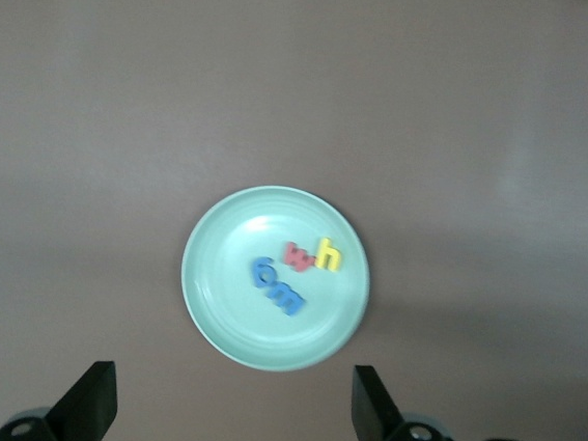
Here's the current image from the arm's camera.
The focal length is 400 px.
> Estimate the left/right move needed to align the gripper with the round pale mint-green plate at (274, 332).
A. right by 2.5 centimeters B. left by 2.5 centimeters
A
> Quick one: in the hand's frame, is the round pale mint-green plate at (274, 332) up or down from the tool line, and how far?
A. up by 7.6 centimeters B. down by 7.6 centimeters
B
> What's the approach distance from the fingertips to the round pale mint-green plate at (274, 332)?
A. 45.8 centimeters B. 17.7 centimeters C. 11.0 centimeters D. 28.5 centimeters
D
